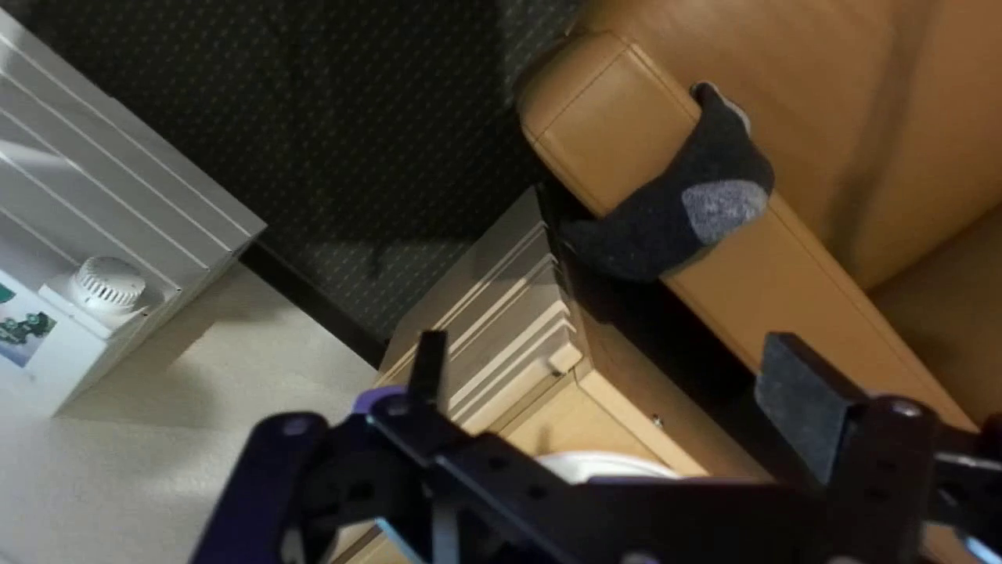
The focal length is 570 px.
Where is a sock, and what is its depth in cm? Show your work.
Position in the image: (704, 198)
Edges: (611, 275), (749, 126)
Apparent span = √((749 - 611)² + (275 - 126)²) = 203 px
Real span ≈ 15.0 cm
Depth = focal length × real span / apparent span = 570 × 15.0 / 203 = 42.1 cm
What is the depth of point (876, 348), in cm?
48.7
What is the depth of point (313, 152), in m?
1.158
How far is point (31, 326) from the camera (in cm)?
60.9
